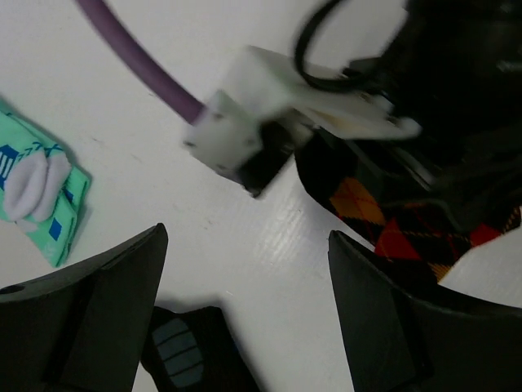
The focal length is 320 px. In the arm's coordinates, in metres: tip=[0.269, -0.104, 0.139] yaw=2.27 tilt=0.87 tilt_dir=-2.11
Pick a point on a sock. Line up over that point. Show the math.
Sock: pixel (191, 355)
Spot straight below the gripper: (308, 209)
Offset right in the image ≈ -0.095 m
Offset up in the image ≈ -0.132 m
Image right, in the arm's axes = (cos(yaw), sin(yaw)) = (cos(2.27), sin(2.27)) = (-0.644, 0.765)
Image up, in the arm's axes = (-sin(yaw), cos(yaw)) = (-0.765, -0.644)
Move = offset right × image right + offset up × image up = -0.095 × (-0.644, 0.765) + (-0.132) × (-0.765, -0.644) = (0.162, 0.012) m
Goal = tip + move = (0.269, -0.104) + (0.162, 0.012) = (0.431, -0.092) m
Length of the move = √(0.162² + 0.012²) = 0.162 m
Lined up before the move (within 0.02 m)? 0.162 ≥ 0.02, so no
